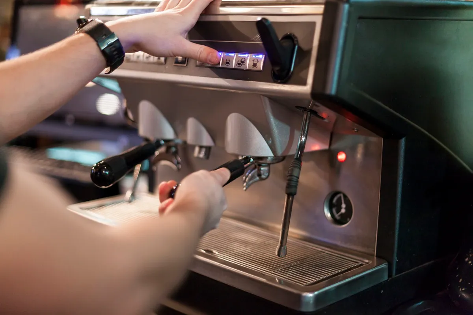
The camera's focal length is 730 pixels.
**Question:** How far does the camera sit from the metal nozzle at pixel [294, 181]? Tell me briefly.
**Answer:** Roughly 1.096 m.

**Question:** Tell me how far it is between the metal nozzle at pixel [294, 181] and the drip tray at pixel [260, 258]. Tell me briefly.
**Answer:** About 0.162 m, straight-line.

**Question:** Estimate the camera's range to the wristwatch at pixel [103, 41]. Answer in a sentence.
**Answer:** Its depth is about 1.078 m.

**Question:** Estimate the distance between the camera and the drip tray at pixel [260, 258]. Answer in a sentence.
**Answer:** It's roughly 1.184 m from the lens.

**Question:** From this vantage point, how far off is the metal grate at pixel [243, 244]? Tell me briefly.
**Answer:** 1.257 m from the camera.

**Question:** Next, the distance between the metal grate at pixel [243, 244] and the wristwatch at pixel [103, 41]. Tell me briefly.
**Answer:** Roughly 0.420 m.

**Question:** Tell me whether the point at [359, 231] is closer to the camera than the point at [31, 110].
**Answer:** no

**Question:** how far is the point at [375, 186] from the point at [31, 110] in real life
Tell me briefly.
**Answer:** 0.559 m

